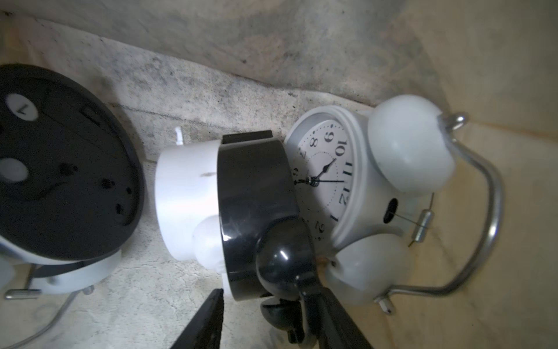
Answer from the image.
From the camera's perspective, if the gripper moves sideways to knock the white clock at pixel (347, 186) aside, is the gripper side farthest from the white clock at pixel (347, 186) its left or right? Format: JSON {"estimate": "left"}
In this photo, which edge of the black-rimmed alarm clock at pixel (250, 211) faces toward the white clock at pixel (347, 186): right or left? Format: JSON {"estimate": "right"}
